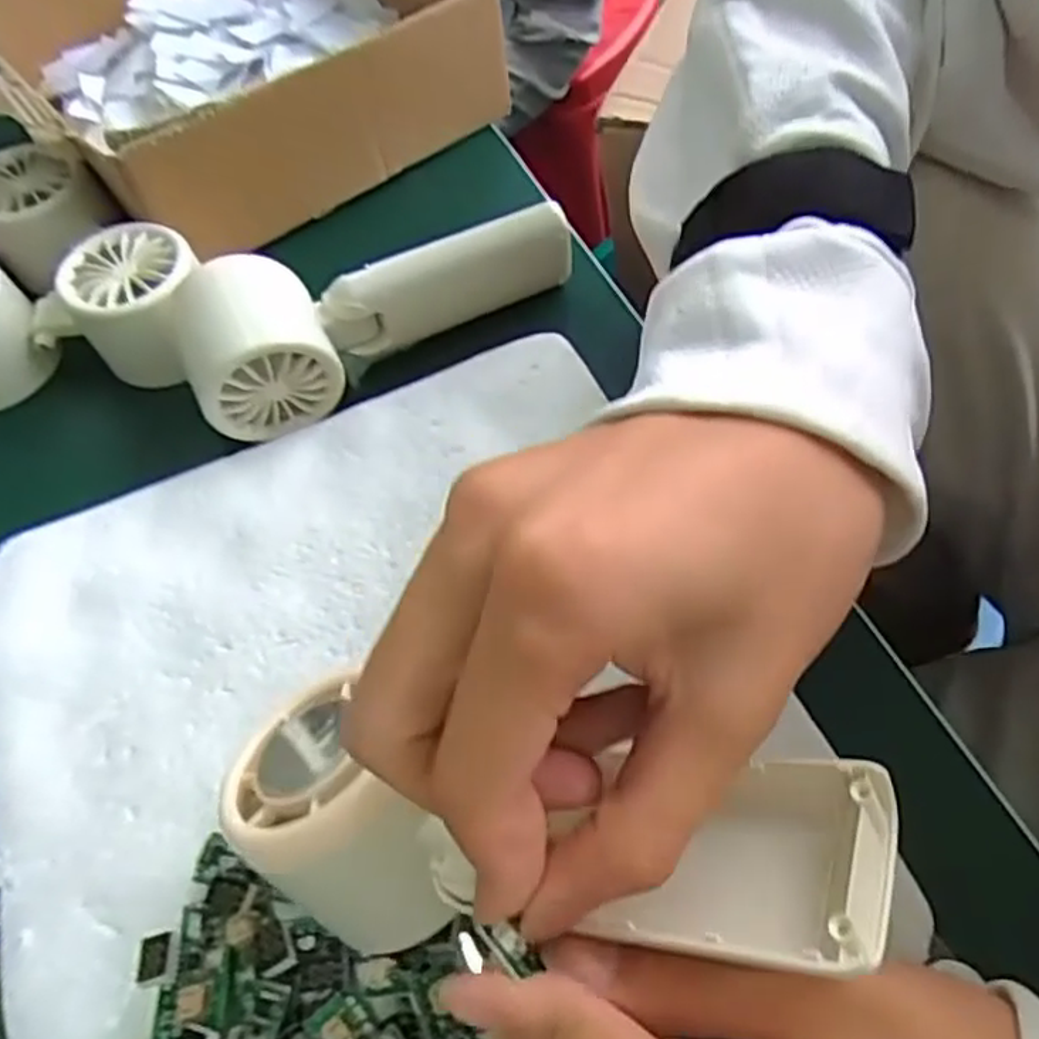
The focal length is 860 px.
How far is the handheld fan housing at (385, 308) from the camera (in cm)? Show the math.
Edge pixels: (178, 340), (571, 275)
Real span ≈ 16.8 cm
Apparent span = sqrt((571 - 178)^2 + (340 - 275)^2) = 398 px
Distance = focal length * real span / apparent span = 860 * 16.8 / 398 = 36.3 cm
